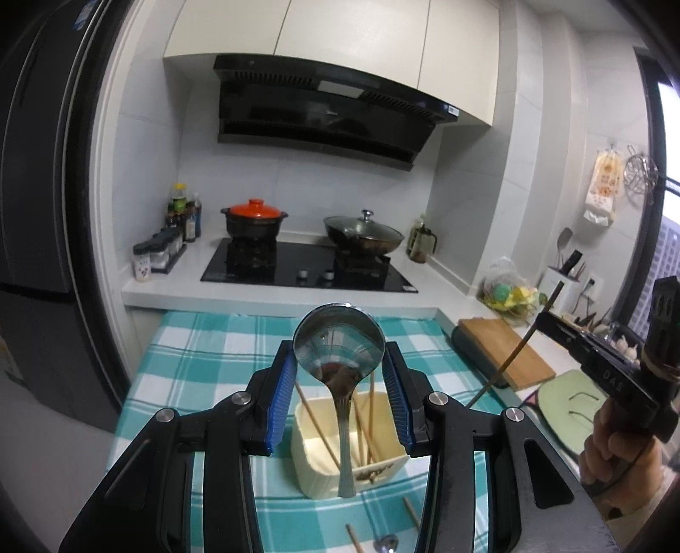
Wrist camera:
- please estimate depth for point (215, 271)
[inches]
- 30.7 in
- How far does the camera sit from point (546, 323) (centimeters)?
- 16.5 cm
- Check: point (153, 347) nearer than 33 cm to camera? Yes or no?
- no
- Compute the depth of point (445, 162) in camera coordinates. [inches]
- 44.8 in
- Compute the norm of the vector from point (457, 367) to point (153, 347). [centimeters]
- 79.8 cm
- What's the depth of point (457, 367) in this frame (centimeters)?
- 65.8 cm
